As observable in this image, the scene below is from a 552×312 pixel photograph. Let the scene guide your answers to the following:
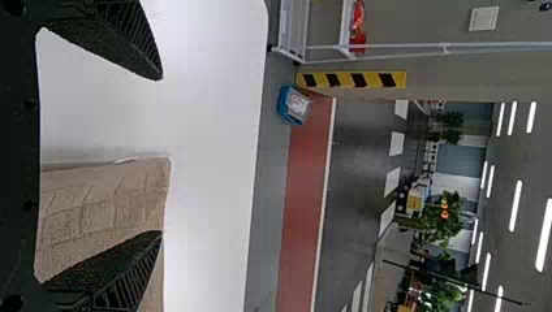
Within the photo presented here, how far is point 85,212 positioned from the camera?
255 millimetres

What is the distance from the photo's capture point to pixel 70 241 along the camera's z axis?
0.251 metres

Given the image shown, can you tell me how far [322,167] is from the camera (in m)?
2.949

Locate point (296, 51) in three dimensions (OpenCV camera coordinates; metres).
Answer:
(0.141, -0.734, 1.991)

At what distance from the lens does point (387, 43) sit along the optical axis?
1821 millimetres

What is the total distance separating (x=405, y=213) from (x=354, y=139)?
17.734 feet

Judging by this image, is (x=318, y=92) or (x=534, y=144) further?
(x=534, y=144)

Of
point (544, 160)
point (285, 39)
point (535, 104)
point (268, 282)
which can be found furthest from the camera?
point (535, 104)

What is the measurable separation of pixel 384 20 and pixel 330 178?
1802mm

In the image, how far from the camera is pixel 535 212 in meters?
5.344

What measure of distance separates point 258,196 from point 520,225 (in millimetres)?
6920

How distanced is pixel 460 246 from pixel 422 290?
2244 millimetres

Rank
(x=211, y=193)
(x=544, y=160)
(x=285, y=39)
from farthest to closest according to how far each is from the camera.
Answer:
1. (x=544, y=160)
2. (x=285, y=39)
3. (x=211, y=193)

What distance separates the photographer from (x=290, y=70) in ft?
6.974

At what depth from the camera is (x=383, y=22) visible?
1832 millimetres

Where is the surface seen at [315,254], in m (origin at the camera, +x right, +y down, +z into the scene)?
(0.434, 1.094, 3.095)

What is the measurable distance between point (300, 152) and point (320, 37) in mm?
939

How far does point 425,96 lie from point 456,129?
1209.0cm

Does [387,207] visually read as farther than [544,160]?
Yes

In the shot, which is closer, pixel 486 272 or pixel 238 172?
pixel 238 172

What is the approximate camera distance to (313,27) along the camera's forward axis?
82.08 inches

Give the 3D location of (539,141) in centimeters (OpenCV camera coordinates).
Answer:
(533.4, -28.0, 565.5)

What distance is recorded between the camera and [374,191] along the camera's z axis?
5320 millimetres
